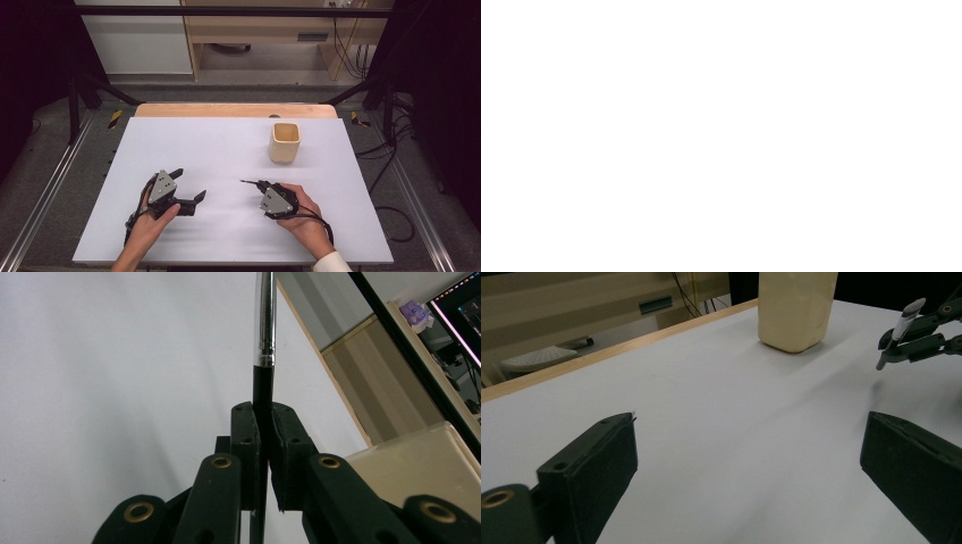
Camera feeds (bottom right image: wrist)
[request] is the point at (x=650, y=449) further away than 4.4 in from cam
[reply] yes
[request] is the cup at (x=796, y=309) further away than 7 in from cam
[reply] yes
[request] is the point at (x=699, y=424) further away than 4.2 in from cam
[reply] yes
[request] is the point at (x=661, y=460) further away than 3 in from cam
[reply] yes
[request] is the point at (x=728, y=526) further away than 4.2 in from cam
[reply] yes
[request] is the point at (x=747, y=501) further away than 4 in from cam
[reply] yes
